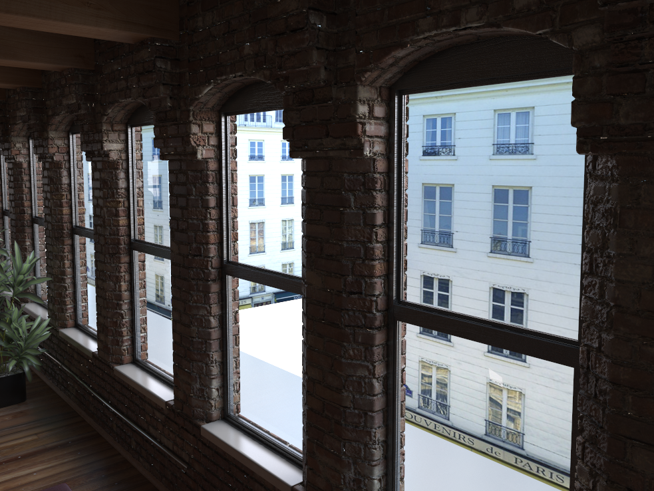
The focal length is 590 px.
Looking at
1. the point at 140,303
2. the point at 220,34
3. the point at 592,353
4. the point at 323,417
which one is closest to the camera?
the point at 592,353

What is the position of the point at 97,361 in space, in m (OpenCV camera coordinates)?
(-2.03, 1.02, 5.26)

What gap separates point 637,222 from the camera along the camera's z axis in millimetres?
1698

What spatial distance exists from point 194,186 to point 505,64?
2.20 metres

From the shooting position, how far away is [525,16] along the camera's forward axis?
185 centimetres

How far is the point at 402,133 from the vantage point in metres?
2.58

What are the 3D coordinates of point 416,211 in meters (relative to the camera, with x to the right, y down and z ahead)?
(0.39, -0.15, 2.57)

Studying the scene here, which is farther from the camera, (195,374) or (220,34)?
(195,374)

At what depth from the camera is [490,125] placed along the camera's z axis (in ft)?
7.41

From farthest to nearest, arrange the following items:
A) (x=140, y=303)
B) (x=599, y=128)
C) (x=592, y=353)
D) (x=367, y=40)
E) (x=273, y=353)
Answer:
1. (x=140, y=303)
2. (x=273, y=353)
3. (x=367, y=40)
4. (x=592, y=353)
5. (x=599, y=128)

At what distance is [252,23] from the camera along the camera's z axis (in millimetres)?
2985

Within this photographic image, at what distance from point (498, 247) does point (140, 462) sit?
362 centimetres

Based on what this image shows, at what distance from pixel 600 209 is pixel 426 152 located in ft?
2.82

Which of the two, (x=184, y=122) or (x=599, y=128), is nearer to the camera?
(x=599, y=128)

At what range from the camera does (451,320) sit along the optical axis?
8.01 feet

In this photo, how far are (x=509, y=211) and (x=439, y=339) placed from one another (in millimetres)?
637

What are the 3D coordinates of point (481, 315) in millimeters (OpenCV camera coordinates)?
(617, 279, 2372)

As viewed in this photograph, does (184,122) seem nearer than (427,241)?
No

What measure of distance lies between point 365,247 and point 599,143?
1.14 meters

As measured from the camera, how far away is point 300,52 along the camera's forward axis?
98.5 inches

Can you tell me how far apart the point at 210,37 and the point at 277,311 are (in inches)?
63.2

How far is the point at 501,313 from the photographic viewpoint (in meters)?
2.30

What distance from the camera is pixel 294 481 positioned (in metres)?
3.19
